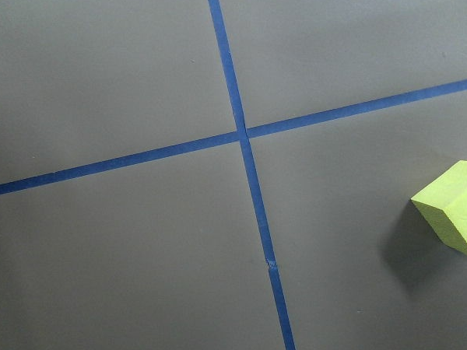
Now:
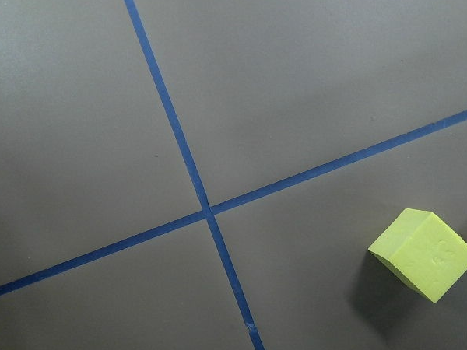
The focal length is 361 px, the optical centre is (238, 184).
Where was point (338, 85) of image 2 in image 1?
[414, 9]
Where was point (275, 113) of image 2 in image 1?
[337, 31]
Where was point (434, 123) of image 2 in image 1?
out of view
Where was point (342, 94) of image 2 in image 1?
[416, 20]
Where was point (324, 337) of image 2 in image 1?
[347, 285]
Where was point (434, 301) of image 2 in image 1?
out of view
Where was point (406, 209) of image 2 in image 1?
[461, 161]
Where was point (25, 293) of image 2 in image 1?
[26, 196]
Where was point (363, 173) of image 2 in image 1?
[422, 115]
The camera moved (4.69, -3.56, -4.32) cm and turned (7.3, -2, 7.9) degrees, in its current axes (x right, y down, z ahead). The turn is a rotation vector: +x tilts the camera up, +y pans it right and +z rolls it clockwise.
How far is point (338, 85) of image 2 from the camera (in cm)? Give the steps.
In image 1: (414, 9)
Lens distortion: small
Corrected for the turn = (414, 9) rotated by (-7.3, 2, -7.9) degrees = (398, 38)
Disparity in x = 398 - 338 = 60 px
Pixels from centre = 398 - 238 = 160 px
Depth = (focal length × move right - pixels from centre × move ahead) / disparity = (361 × 4.69 - 160 × (-4.32)) / 60 = (1693.09 - (-691.2)) / 60 = 2384.29 / 60 = 39.7 cm
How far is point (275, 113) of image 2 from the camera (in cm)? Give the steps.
In image 1: (337, 31)
Lens distortion: small
Corrected for the turn = (337, 31) rotated by (-7.3, 2, -7.9) degrees = (328, 69)
Disparity in x = 328 - 275 = 53 px
Pixels from centre = 328 - 238 = 90 px
Depth = (focal length × move right - pixels from centre × move ahead) / disparity = (361 × 4.69 - 90 × (-4.32)) / 53 = (1693.09 - (-388.8)) / 53 = 2081.89 / 53 = 39.3 cm
